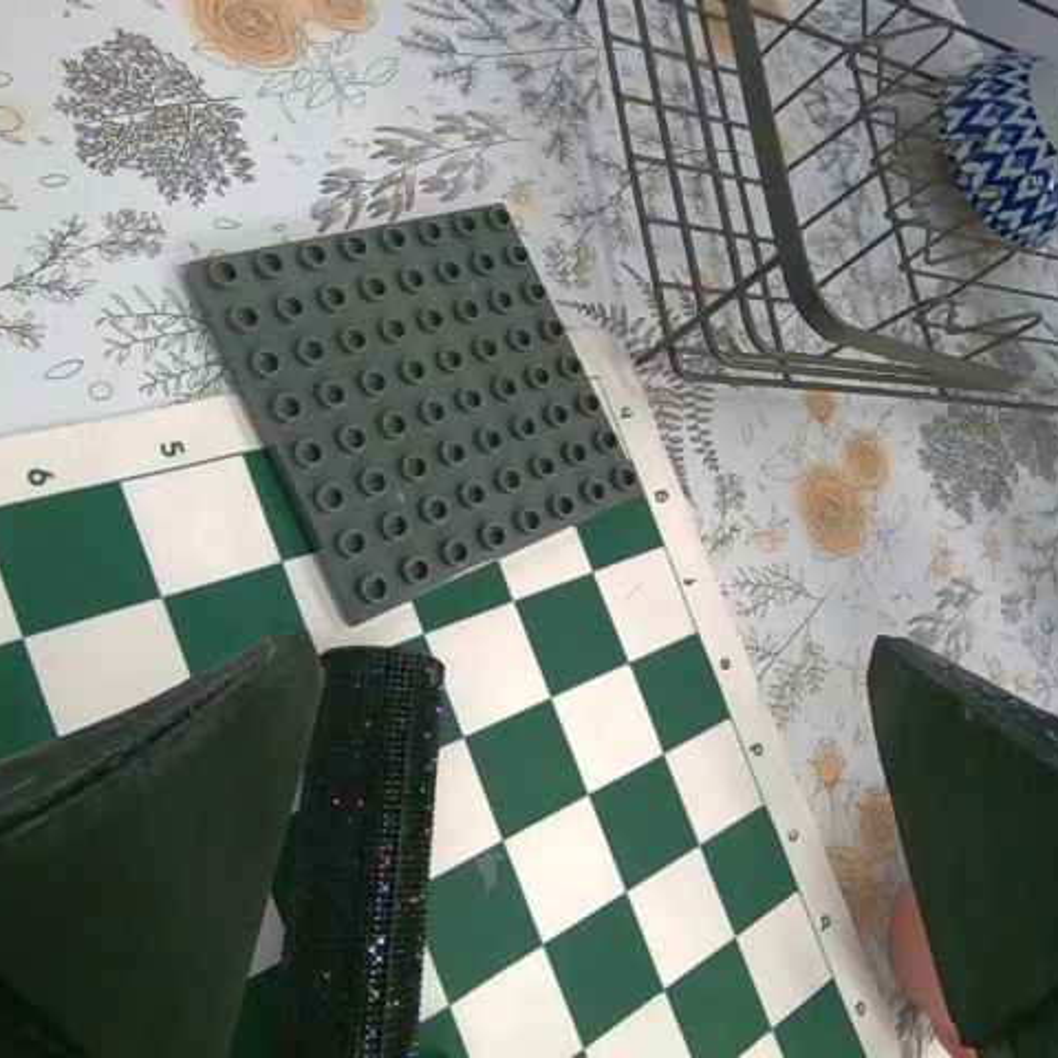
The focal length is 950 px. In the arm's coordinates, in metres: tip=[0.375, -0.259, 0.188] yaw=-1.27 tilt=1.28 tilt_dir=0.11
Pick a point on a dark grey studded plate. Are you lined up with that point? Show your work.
Dark grey studded plate: at (428, 417)
Going straight down, the gripper lands at: (291, 764)
Offset right in the image ≈ 0.029 m
Offset up in the image ≈ 0.118 m
Image right, in the arm's axes = (cos(yaw), sin(yaw)) = (cos(-1.27), sin(-1.27)) = (0.296, -0.955)
Image up, in the arm's axes = (-sin(yaw), cos(yaw)) = (0.955, 0.296)
Move = offset right × image right + offset up × image up = 0.029 × (0.296, -0.955) + 0.118 × (0.955, 0.296) = (0.121, 0.007) m
Target = tip + move = (0.375, -0.259) + (0.121, 0.007) = (0.496, -0.252) m
Distance to move = √(0.121² + 0.007²) = 0.121 m
Lined up (within 0.02 m)? 0.121 ≥ 0.02, so no
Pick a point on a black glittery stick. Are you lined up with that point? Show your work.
Black glittery stick: at (364, 816)
Going straight down, the gripper lands at: (291, 764)
Offset right in the image ≈ 0.013 m
Offset up in the image ≈ -0.016 m
Image right, in the arm's axes = (cos(yaw), sin(yaw)) = (cos(-1.27), sin(-1.27)) = (0.296, -0.955)
Image up, in the arm's axes = (-sin(yaw), cos(yaw)) = (0.955, 0.296)
Move = offset right × image right + offset up × image up = 0.013 × (0.296, -0.955) + (-0.016) × (0.955, 0.296) = (-0.011, -0.017) m
Target = tip + move = (0.375, -0.259) + (-0.011, -0.017) = (0.364, -0.276) m
Distance to move = √((-0.011)² + (-0.017)²) = 0.02025 m
Lined up (within 0.02 m)? 0.02025 ≥ 0.02, so no
